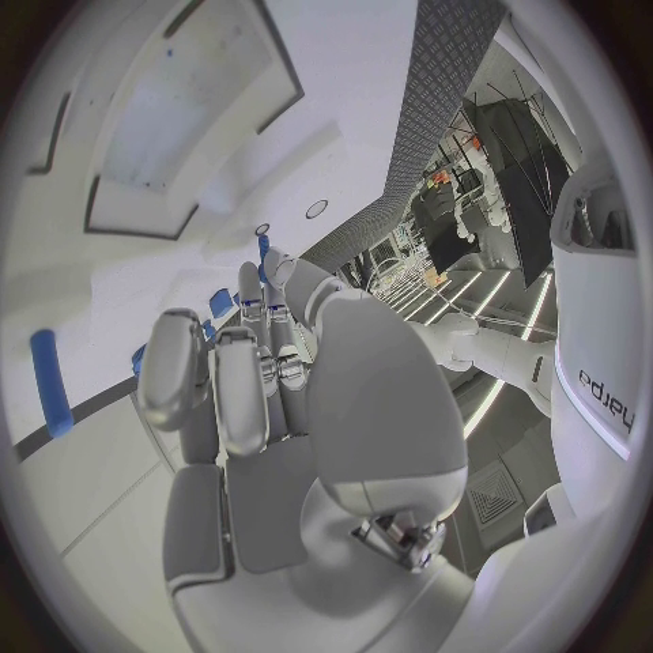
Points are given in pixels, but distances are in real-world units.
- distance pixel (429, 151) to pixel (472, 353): 39 cm.
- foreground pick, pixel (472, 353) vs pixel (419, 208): Pixel (472, 353).
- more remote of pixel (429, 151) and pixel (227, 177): Pixel (429, 151).
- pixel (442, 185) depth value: 131 cm.
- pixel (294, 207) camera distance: 13 cm.
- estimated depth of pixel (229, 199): 8 cm.
